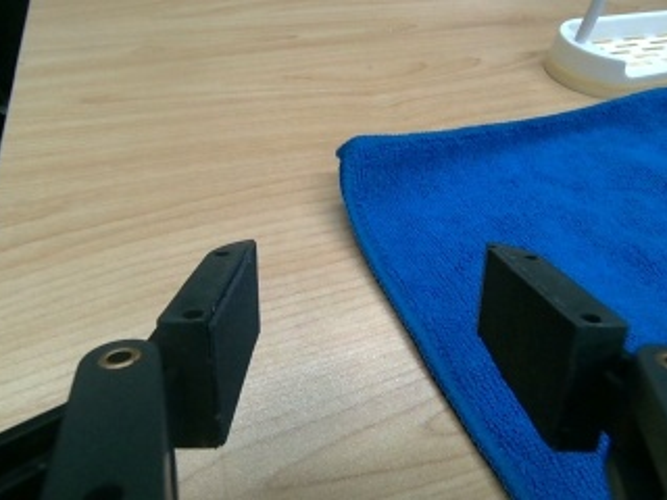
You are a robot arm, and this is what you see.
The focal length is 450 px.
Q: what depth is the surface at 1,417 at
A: 13.4 centimetres
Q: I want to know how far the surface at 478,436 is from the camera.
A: 13.7 centimetres
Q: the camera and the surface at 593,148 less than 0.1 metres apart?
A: no
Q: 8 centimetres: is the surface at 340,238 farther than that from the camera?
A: yes
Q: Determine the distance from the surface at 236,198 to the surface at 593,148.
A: 19.2 centimetres
